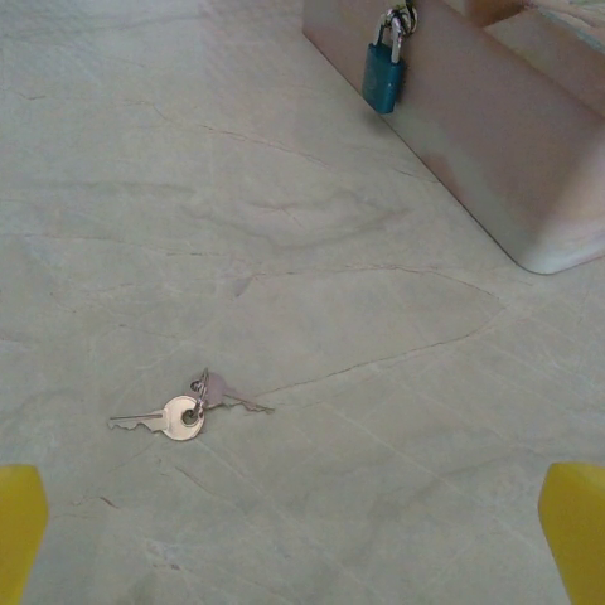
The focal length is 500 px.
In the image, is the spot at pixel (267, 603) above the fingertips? no
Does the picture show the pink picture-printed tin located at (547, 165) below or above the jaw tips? above
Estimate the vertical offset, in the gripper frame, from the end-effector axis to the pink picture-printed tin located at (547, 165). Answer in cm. up by 4.0 cm
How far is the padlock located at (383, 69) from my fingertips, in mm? 205 mm
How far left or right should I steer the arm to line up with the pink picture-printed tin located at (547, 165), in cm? right by 9.3 cm
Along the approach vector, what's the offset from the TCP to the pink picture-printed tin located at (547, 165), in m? 0.112 m
